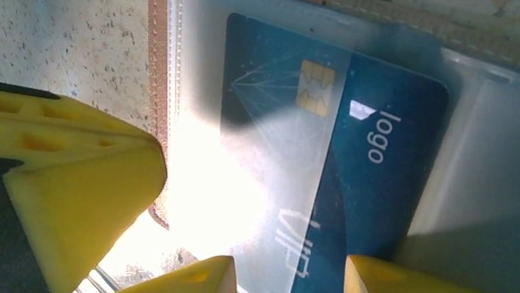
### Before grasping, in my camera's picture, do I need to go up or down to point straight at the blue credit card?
up

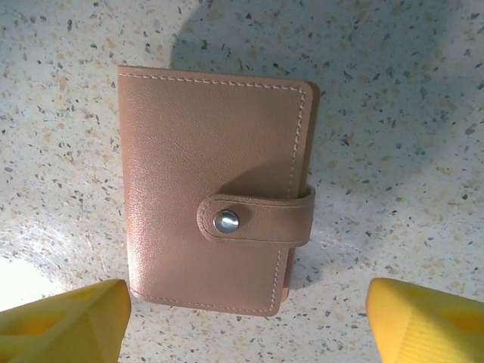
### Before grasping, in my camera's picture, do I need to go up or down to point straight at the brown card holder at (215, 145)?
up

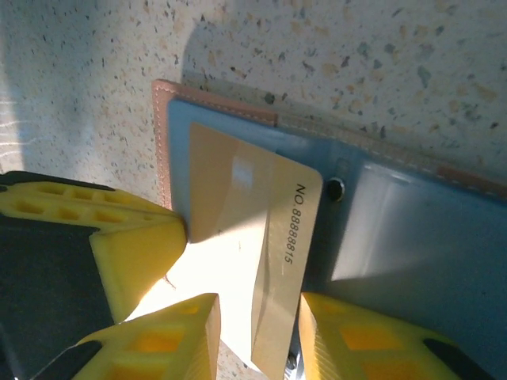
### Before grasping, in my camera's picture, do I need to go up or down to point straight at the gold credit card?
up

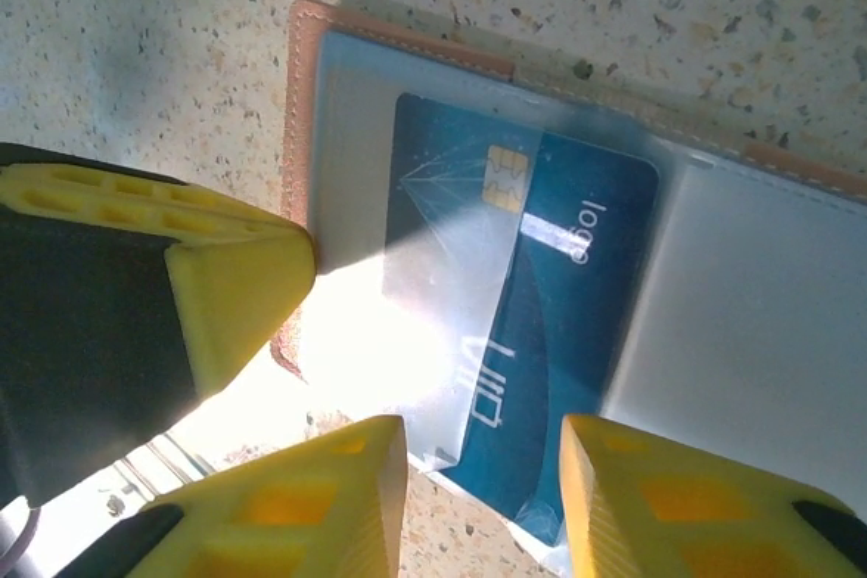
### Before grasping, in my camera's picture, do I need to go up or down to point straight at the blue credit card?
up

